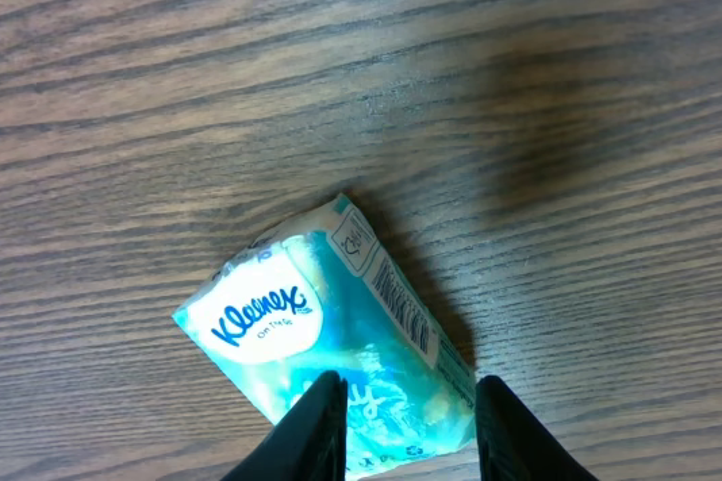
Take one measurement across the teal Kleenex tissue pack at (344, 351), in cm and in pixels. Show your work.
True span ≈ 5.1 cm
Opposite edges: (261, 410), (420, 300)
Apparent span = √((420 - 261)² + (410 - 300)²) = 193 px
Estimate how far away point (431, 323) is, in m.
0.126
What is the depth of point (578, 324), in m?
0.130
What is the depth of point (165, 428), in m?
0.171
